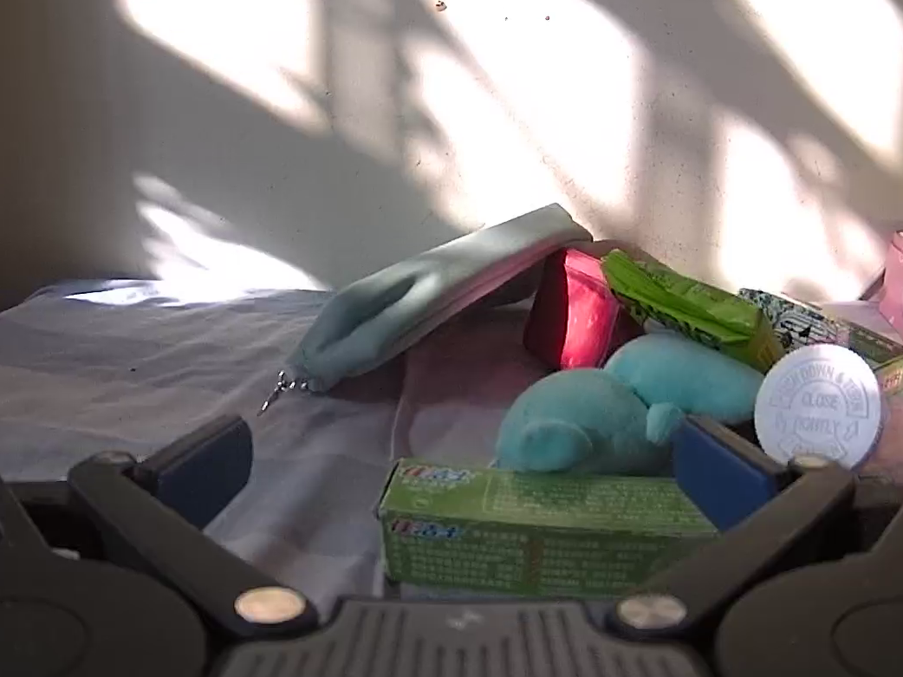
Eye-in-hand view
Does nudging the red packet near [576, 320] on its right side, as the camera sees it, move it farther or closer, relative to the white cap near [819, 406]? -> farther
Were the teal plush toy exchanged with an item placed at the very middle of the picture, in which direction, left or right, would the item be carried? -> right
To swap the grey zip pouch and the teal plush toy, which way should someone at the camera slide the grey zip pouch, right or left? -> right
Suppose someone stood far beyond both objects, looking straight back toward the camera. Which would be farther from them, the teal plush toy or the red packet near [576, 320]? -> the teal plush toy
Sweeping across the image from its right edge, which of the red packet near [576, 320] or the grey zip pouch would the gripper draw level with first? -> the red packet
